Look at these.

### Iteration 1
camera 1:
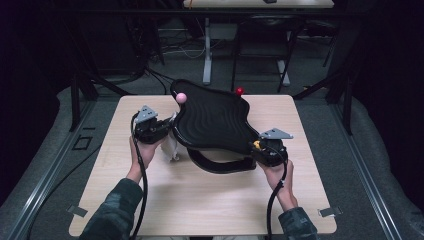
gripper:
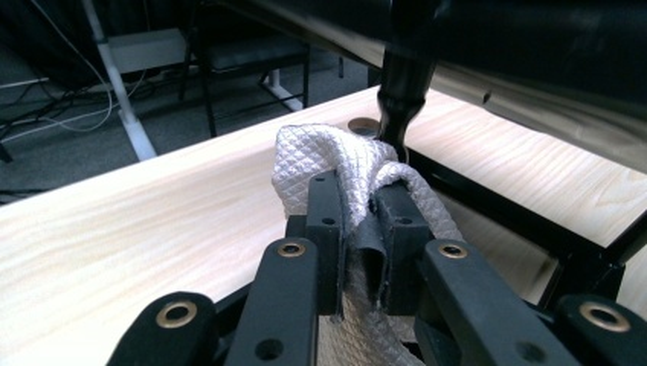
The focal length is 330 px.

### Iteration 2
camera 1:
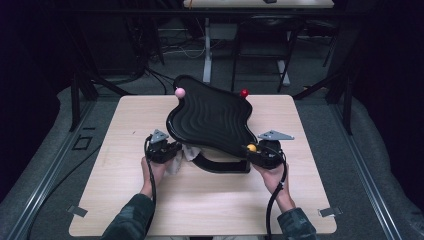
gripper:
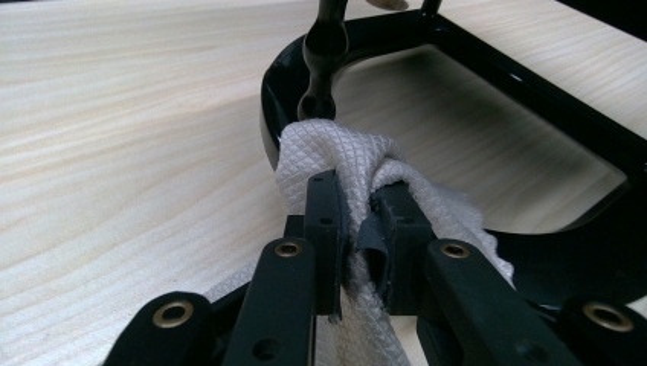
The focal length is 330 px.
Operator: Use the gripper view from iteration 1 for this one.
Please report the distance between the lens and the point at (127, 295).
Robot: about 253 mm
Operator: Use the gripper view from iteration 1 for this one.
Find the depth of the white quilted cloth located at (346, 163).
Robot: about 104 mm
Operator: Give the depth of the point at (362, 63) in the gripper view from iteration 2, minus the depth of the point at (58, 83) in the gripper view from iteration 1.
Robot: -1334 mm
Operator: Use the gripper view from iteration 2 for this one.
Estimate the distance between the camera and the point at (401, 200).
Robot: about 90 mm
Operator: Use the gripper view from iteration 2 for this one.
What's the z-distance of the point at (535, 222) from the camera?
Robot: about 180 mm
